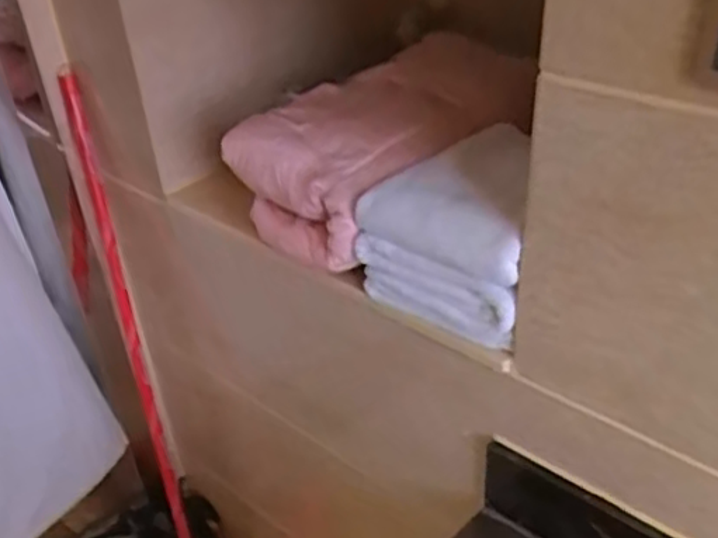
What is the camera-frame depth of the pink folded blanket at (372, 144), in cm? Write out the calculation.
Edge pixels: (250, 216), (535, 79)
True size across the line of sight ≈ 38.1 cm
Size in pixels = √((535 - 250)² + (216 - 79)²) = 316 px
Focal length ≈ 800 px
Distance from the camera = focal length · true size / size in pixels = 800 · 38.1 / 316 = 96.5 cm
